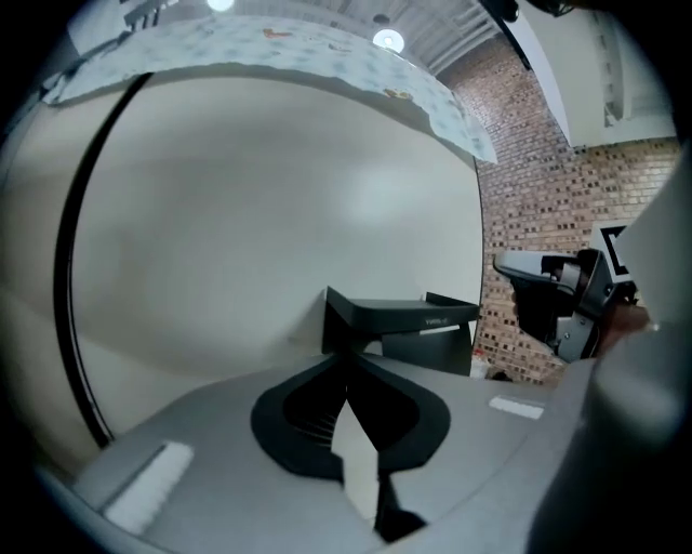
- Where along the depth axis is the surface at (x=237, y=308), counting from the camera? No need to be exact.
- 18 cm
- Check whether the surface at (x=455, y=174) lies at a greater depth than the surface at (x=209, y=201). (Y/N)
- Y
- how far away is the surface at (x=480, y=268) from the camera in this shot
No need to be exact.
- 35 cm
